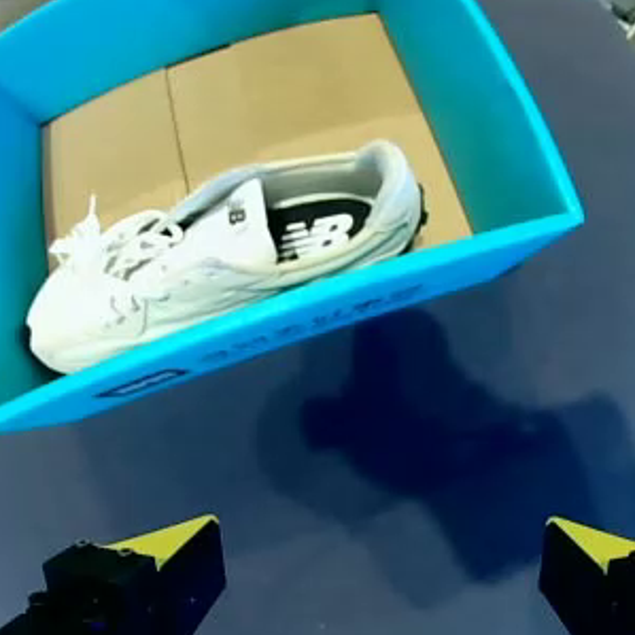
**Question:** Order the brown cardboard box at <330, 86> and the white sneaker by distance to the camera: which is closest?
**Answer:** the white sneaker

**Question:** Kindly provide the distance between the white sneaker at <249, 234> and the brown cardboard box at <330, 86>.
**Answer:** 210 mm

